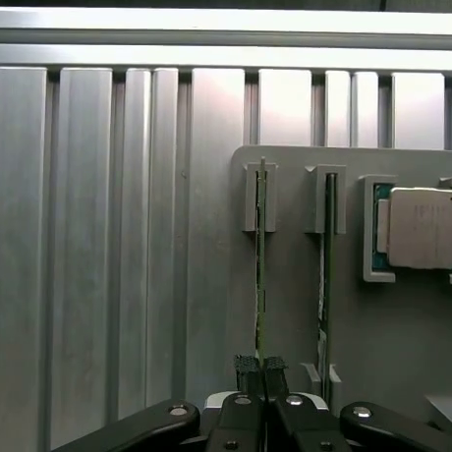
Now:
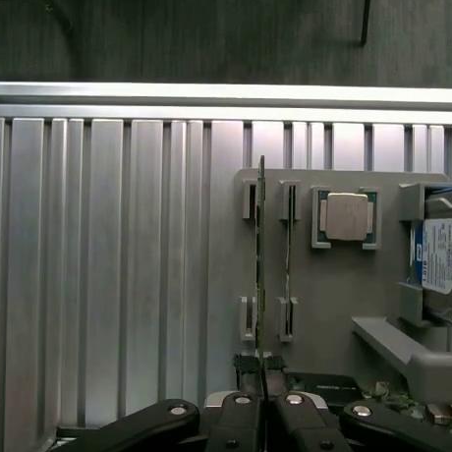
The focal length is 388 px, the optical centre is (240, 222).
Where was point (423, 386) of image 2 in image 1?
out of view
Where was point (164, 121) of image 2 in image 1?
[114, 69]
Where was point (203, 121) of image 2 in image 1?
[179, 69]
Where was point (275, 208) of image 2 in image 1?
[299, 214]
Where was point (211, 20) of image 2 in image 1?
out of view
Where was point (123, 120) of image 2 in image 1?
[46, 68]
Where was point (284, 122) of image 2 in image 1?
[312, 71]
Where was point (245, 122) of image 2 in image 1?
[247, 71]
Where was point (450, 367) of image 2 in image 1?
out of view
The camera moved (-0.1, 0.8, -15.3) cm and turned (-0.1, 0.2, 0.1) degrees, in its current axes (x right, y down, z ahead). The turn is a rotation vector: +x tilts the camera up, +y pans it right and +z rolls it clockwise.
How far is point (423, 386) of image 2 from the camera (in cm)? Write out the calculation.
Same point in image 1: out of view, so can't triangulate
Estimated depth ≈ 23.4 cm
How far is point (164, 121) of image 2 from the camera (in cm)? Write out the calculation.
Same point in image 1: (114, 69)
Lens distortion: small
Without the rotation = (114, 69) rotated by (0.1, -0.2, -0.1) degrees = (112, 68)
Shift in y = 68 − 121 = -53 px
Pixels from centre = 68 − 222 = -154 px
Depth = (focal length × move down − pixels from centre × move ahead) / shift = (388 × 0.8 − (-154) × (-15.3)) / (-53) = (310.4 − 2356.2) / (-53) = -2045.8 / (-53) = 38.6 cm
